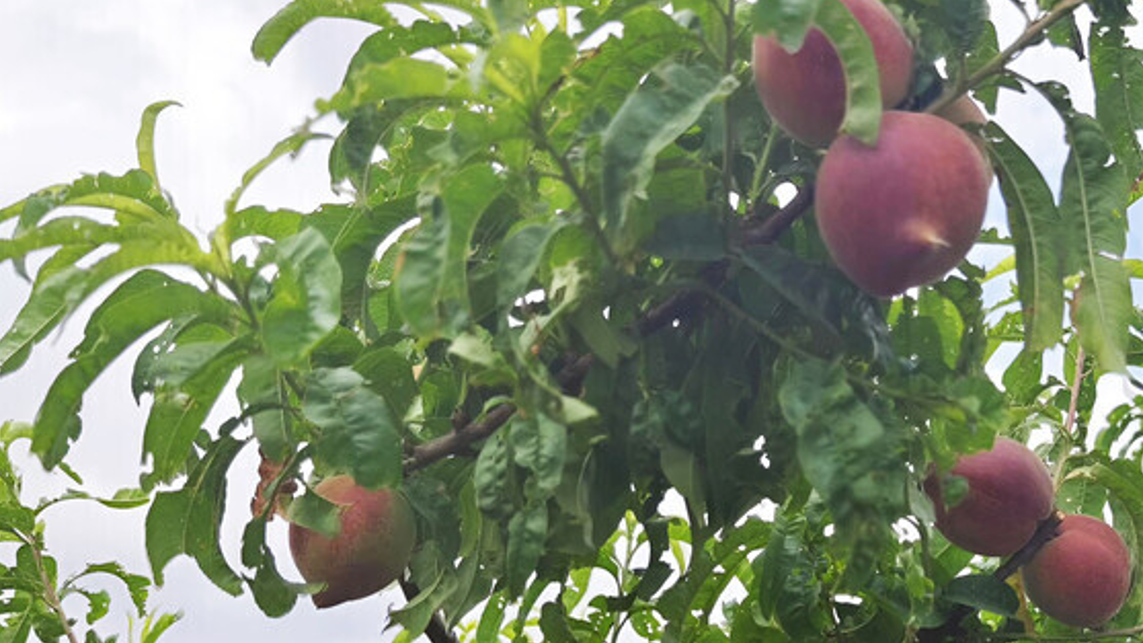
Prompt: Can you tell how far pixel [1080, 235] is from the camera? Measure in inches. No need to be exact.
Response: 31 inches

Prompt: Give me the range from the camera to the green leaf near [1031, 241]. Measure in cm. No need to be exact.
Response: 80 centimeters

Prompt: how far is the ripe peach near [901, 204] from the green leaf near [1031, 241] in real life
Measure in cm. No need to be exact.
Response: 9 centimeters

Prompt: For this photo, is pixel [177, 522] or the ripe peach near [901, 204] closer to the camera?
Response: the ripe peach near [901, 204]

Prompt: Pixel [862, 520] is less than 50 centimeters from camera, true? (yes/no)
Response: no

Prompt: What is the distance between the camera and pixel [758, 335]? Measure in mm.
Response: 823 millimeters

